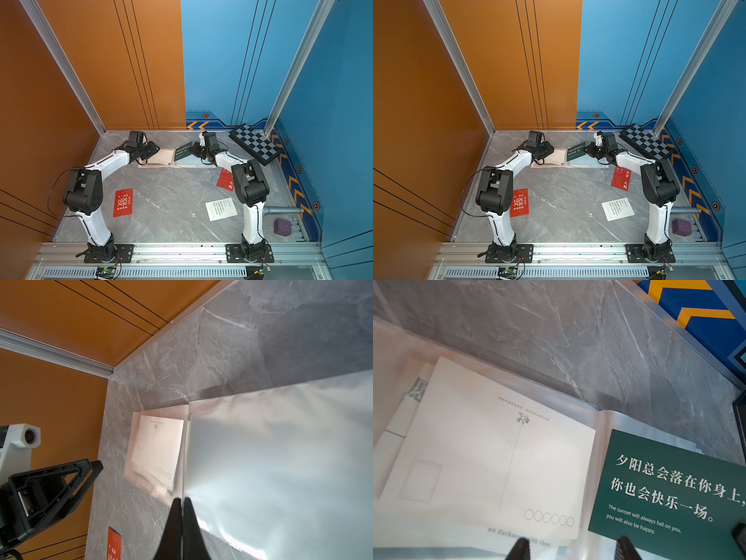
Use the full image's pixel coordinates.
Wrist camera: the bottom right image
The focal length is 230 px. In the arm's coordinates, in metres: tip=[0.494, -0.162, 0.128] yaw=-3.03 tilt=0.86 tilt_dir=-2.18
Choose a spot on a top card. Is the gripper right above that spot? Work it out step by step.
Top card: pixel (483, 458)
Spot straight below the gripper: (499, 508)
Error right in the picture: about -0.012 m
Error up in the picture: about 0.033 m
Picture right, in the arm's axes = (cos(yaw), sin(yaw)) = (cos(-3.03), sin(-3.03)) = (-0.994, -0.111)
Picture up, in the arm's axes = (-sin(yaw), cos(yaw)) = (0.111, -0.994)
Move = error right * picture right + error up * picture up = -0.012 * (-0.994, -0.111) + 0.033 * (0.111, -0.994) = (0.016, -0.031) m
New position = tip + move = (0.494, -0.162) + (0.016, -0.031) = (0.510, -0.193) m
Distance to move = sqrt(0.016^2 + (-0.031)^2) = 0.035 m
Lined up (within 0.02 m)? 0.035 >= 0.02, so no
